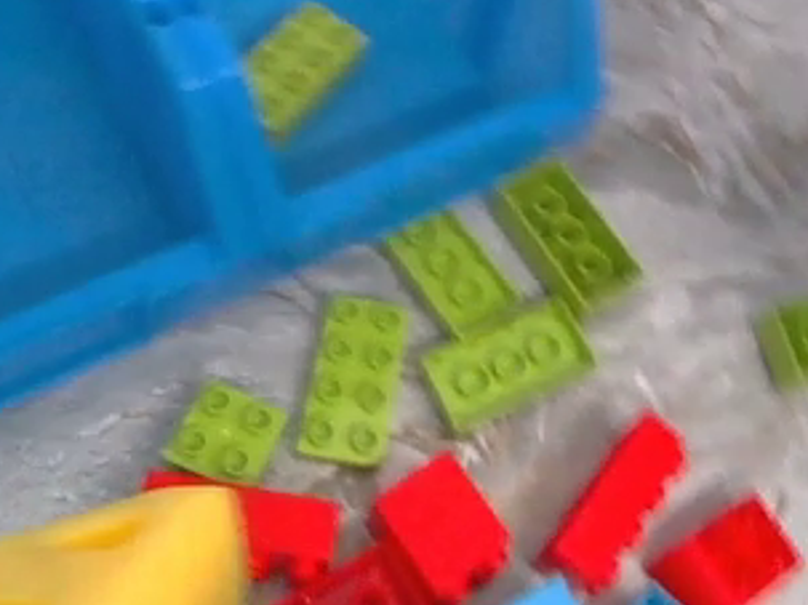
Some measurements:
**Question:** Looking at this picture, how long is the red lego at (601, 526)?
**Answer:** 64 mm

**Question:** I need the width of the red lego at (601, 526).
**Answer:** 23 mm

